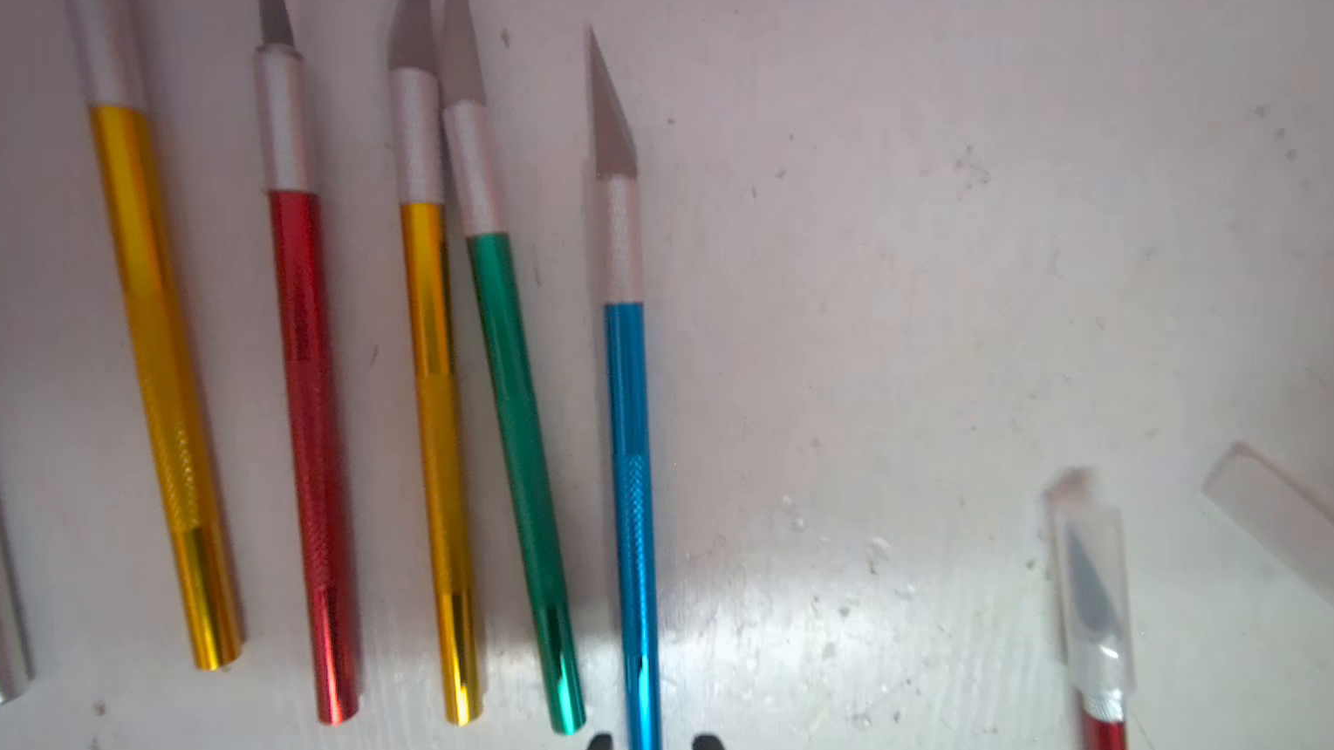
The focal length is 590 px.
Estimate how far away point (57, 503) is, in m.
0.108
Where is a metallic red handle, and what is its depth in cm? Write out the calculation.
Pixel: (303, 298)
Endpoints: (293, 192), (342, 721)
Apparent size = sqrt((342 - 293)^2 + (721 - 192)^2) = 531 px
True size: about 9.3 cm
Depth = focal length * true size / apparent size = 590 * 9.3 / 531 = 10.3 cm
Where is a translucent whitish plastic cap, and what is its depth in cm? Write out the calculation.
Pixel: (1088, 523)
Endpoints: (1083, 491), (1103, 716)
Apparent size = sqrt((1103 - 1083)^2 + (716 - 491)^2) = 226 px
True size: about 4.9 cm
Depth = focal length * true size / apparent size = 590 * 4.9 / 226 = 12.8 cm
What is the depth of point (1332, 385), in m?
0.130
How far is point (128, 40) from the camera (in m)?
0.095
